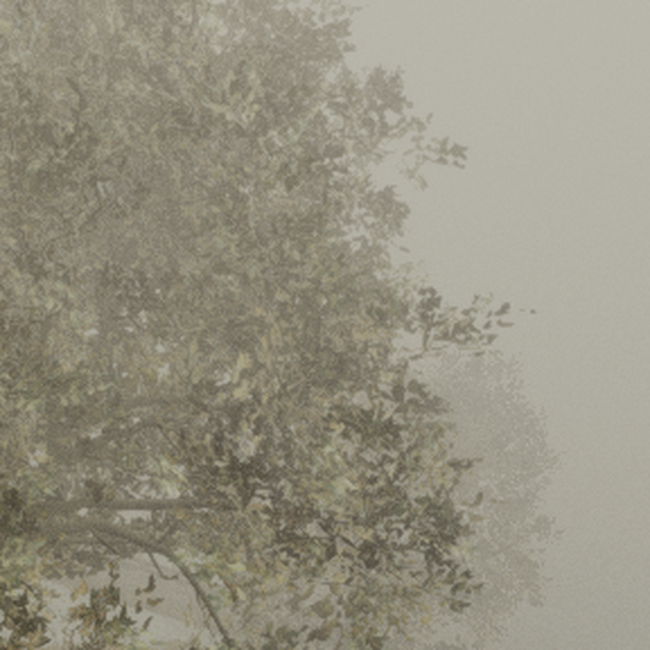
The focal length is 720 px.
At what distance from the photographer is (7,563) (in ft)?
28.4

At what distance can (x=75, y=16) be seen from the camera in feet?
31.1

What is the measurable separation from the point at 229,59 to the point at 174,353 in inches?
180

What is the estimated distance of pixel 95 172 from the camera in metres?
7.90

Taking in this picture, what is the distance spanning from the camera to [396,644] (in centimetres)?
3026

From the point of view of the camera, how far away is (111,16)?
8275 millimetres

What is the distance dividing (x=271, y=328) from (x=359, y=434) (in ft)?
6.13

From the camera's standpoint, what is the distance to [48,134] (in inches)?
314

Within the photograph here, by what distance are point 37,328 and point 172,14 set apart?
20.2ft

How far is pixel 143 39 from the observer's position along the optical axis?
26.8 feet

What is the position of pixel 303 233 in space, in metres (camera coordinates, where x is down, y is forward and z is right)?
(-1.25, 9.44, -0.33)

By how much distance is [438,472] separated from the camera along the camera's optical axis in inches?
402

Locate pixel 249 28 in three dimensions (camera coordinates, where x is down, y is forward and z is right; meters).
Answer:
(-4.55, 10.44, -1.15)

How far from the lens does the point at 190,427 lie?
10.8 m

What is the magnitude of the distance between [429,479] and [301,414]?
2108mm

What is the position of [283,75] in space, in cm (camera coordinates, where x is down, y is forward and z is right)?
(-369, 1023, -63)
